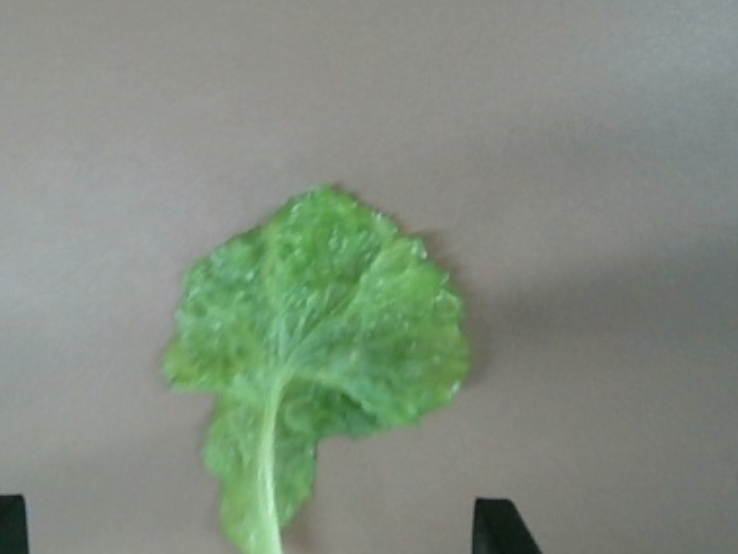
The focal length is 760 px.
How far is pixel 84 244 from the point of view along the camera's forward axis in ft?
1.100

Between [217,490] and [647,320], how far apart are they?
205 millimetres

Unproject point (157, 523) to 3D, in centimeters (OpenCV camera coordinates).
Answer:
(-9.9, 11.6, 34.9)

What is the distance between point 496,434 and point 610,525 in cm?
6.4

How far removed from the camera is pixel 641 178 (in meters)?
0.332

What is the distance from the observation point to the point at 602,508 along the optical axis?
0.347 meters

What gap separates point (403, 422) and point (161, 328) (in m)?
0.116

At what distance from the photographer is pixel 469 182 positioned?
33.2 centimetres

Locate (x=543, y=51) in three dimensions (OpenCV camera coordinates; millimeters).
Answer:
(74, -96, 327)

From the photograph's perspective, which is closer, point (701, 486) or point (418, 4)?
point (418, 4)

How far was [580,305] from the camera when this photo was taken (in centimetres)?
33.8

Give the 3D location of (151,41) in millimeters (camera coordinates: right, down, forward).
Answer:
(-97, -105, 326)

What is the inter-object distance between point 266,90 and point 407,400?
0.481ft

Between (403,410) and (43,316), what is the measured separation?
17.0 cm

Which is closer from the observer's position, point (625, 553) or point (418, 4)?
point (418, 4)

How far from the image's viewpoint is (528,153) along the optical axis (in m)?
0.331

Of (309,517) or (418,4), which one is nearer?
(418,4)

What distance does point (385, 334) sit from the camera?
1.046 ft

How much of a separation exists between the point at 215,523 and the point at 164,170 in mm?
164

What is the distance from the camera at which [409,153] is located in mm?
331

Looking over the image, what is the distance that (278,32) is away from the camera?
0.326 m
